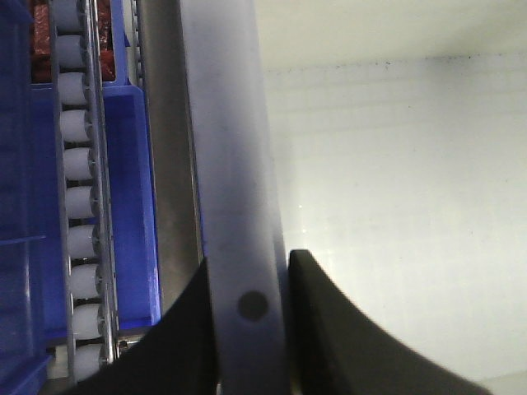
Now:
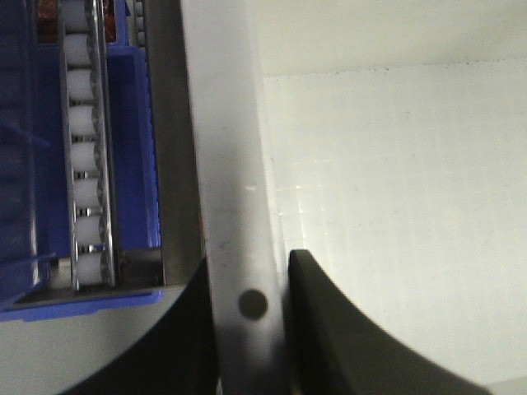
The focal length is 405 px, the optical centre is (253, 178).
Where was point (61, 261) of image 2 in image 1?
[58, 346]
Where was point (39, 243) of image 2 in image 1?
[34, 338]
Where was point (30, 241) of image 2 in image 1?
[26, 336]
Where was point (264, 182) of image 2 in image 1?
moved
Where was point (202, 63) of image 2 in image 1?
moved
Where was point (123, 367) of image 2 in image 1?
on the gripper
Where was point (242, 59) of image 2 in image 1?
moved
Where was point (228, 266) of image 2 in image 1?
moved
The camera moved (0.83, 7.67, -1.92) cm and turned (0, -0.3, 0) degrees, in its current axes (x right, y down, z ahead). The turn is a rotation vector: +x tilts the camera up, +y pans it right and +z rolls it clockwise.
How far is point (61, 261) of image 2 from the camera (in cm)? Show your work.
In image 1: (58, 346)
Lens distortion: small
With the camera's turn undone = (58, 346) rotated by (0, 0.3, 0) degrees = (61, 346)
Parallax in y = 346 - 261 = 85 px
Pixels from centre = 346 - 178 = 168 px
Depth = (focal length × move down - pixels from centre × move ahead) / parallax = (405 × 7.67 - 168 × (-1.92)) / 85 = (3106.35 - (-322.56)) / 85 = 3428.91 / 85 = 40.3 cm
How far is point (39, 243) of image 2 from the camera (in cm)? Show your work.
In image 1: (34, 338)
Lens distortion: small
With the camera's turn undone = (34, 338) rotated by (0, 0.3, 0) degrees = (37, 338)
Parallax in y = 338 - 243 = 95 px
Pixels from centre = 338 - 178 = 160 px
Depth = (focal length × move down - pixels from centre × move ahead) / parallax = (405 × 7.67 - 160 × (-1.92)) / 95 = (3106.35 - (-307.2)) / 95 = 3413.55 / 95 = 35.9 cm
